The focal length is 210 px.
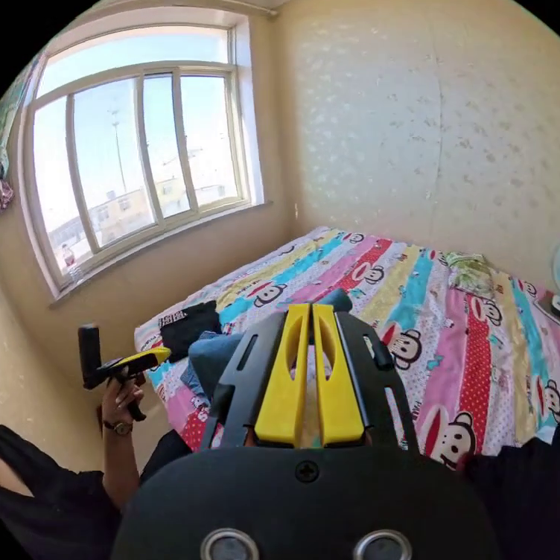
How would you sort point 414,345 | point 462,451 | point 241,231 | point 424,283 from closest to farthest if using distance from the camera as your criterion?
point 462,451 → point 414,345 → point 424,283 → point 241,231

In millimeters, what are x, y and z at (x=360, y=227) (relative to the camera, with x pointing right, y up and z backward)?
(608, 423, -1532)

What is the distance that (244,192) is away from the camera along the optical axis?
186.7 cm

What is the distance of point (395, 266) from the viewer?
104.8cm

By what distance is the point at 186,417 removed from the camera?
1.608 ft

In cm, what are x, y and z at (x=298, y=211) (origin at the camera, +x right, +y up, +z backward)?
(16.6, 65.4, -193.4)

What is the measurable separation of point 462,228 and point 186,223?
1.884 meters

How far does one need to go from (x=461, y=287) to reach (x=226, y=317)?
45.10 inches

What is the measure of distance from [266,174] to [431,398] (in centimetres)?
188.7

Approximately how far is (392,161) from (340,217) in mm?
607

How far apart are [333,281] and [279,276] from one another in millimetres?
289

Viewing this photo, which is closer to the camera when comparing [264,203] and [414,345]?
[414,345]

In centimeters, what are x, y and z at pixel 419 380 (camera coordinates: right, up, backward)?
(40.3, -28.4, -46.7)

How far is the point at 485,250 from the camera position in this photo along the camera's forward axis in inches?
34.83

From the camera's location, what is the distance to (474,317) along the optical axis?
2.011 feet

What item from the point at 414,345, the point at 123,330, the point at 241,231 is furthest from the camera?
the point at 241,231

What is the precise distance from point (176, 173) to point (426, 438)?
1.979 m

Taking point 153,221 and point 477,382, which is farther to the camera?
point 153,221

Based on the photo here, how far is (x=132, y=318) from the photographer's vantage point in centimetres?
121.5

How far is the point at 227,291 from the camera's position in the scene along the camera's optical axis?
1.067 m

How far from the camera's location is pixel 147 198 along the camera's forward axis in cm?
132.8

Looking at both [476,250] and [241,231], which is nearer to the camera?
[476,250]

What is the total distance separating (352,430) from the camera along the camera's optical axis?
5.0cm
